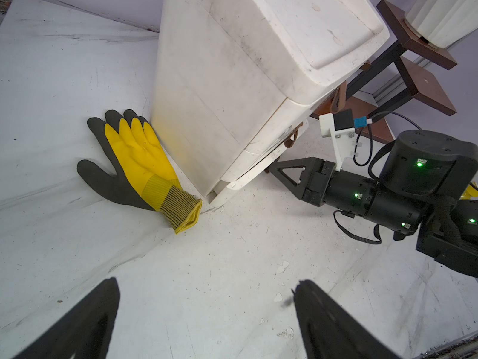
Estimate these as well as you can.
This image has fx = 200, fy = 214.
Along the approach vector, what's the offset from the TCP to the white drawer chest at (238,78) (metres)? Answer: 0.15 metres
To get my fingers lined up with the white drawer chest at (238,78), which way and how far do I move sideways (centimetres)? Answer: right: 3 centimetres
